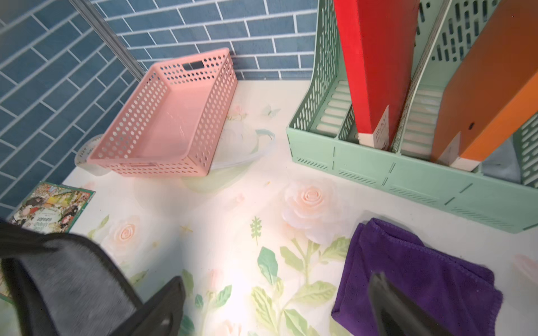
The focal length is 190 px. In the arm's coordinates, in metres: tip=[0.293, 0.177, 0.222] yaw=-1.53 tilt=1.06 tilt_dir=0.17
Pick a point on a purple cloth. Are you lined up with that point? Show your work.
Purple cloth: at (449, 285)
Going straight down, the gripper lands at: (306, 298)
Gap right in the picture ≈ 0.179 m
Gap up in the picture ≈ 0.013 m
Picture right, in the arm's axes = (cos(yaw), sin(yaw)) = (cos(-1.53), sin(-1.53)) = (0.041, -0.999)
Picture up, in the arm's axes = (-sin(yaw), cos(yaw)) = (0.999, 0.041)
Move = gap right × picture right + gap up × picture up = 0.179 × (0.041, -0.999) + 0.013 × (0.999, 0.041) = (0.020, -0.178) m
New position = tip + move = (0.293, 0.177) + (0.020, -0.178) = (0.313, -0.001) m
Distance to move = √(0.020² + (-0.178)²) = 0.179 m
Lined up (within 0.02 m)? 0.179 ≥ 0.02, so no
